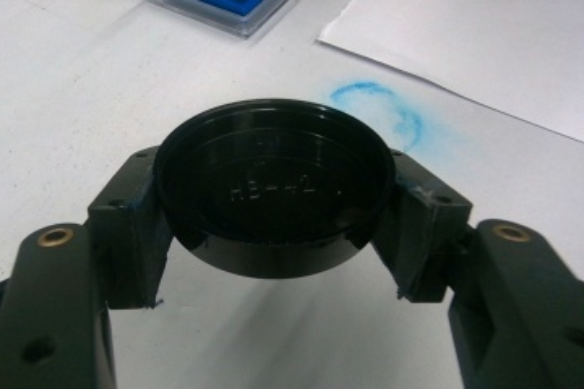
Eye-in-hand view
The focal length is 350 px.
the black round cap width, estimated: 2.3 inches
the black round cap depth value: 4.2 inches
